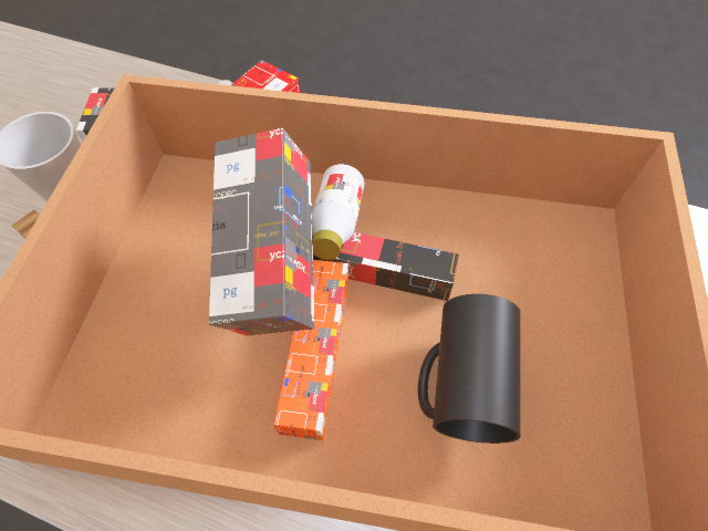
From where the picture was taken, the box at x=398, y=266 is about 54 cm away.
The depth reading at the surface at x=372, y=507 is 35 cm.
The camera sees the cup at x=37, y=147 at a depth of 62 cm.
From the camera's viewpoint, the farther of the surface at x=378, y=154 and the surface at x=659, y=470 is the surface at x=378, y=154.
